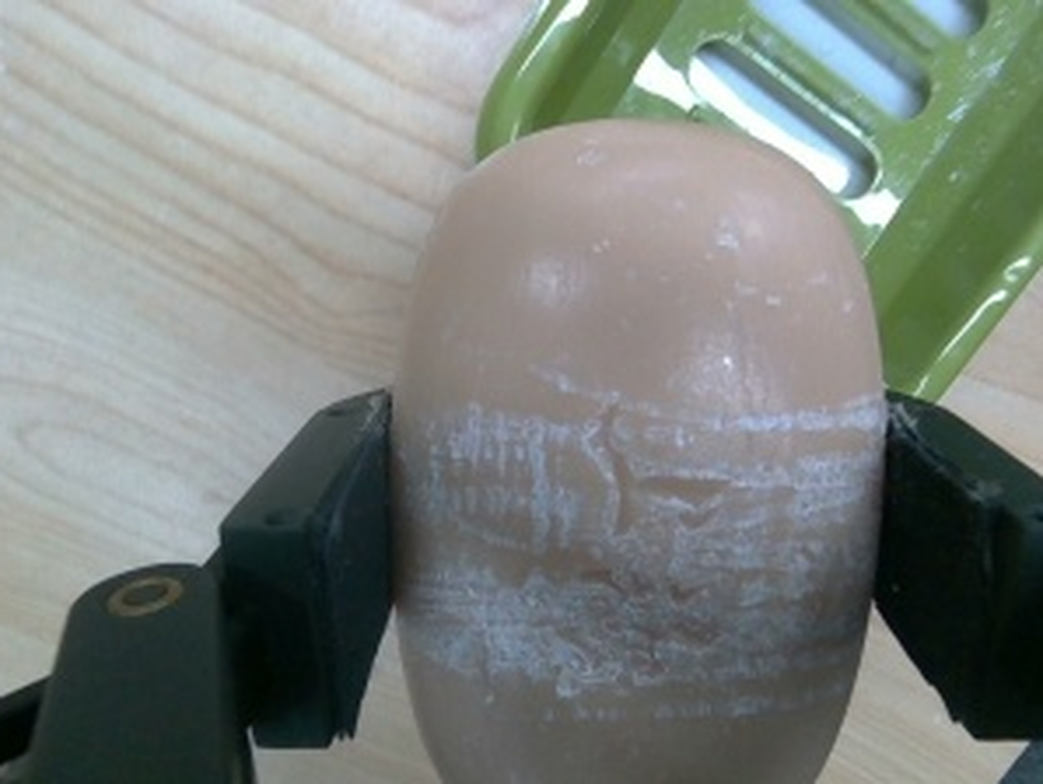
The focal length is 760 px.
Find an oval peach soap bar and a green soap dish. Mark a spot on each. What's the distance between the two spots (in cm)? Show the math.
Oval peach soap bar: pixel (638, 463), depth ≈ 7.4 cm
Green soap dish: pixel (964, 110), depth ≈ 14.7 cm
Offset in the image plane ≈ 9.4 cm
Depth offset = 14.7 - 7.4 = 7.3 cm
Straight-line distance = sqrt(offset in the image plane^2 + depth offset^2) = sqrt(9.4^2 + 7.3^2) = 11.9 cm
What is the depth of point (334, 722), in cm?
7.2
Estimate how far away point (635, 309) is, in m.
0.074
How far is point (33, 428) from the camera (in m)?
0.162
